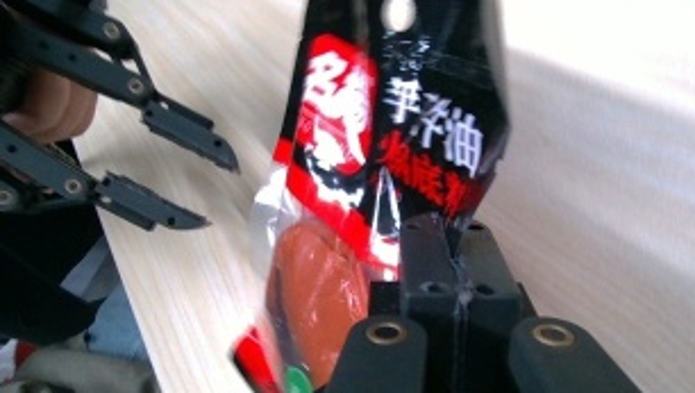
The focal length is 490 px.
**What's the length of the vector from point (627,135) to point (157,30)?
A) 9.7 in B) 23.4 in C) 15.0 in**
C)

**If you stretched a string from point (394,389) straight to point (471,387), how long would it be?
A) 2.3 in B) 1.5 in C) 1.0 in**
C)

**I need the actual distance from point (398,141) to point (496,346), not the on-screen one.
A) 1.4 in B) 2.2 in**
B)

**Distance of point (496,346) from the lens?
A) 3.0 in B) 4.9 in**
A)

